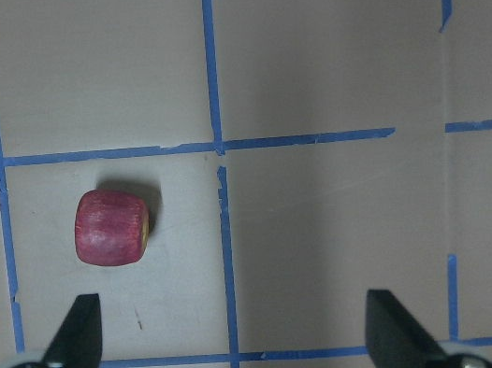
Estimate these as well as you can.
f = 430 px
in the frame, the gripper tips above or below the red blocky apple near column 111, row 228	below
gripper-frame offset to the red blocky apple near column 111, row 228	4in to the left, 2in down and 10in forward
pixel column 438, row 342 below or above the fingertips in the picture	below
